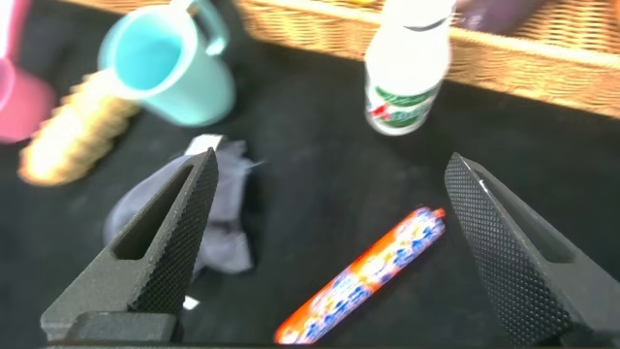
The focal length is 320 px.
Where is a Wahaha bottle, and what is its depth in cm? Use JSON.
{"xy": [408, 53], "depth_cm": 17.5}
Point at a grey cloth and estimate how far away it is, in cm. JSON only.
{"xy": [225, 255], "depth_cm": 27.6}
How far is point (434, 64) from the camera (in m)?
0.185
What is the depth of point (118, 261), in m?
0.078
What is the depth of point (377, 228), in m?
0.274
